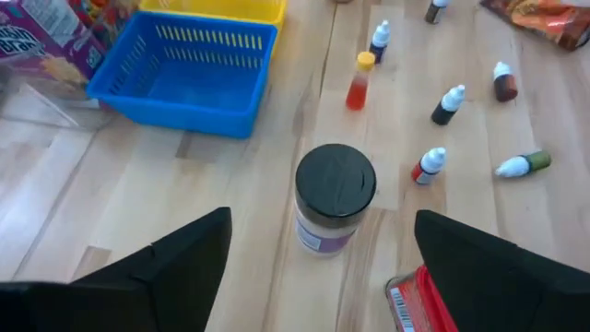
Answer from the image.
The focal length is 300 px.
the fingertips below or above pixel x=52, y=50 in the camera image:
Below.
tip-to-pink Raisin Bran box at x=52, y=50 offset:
Left 0.214 metres, then up 0.064 metres, then forward 0.166 metres.
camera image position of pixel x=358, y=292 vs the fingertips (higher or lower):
Lower.
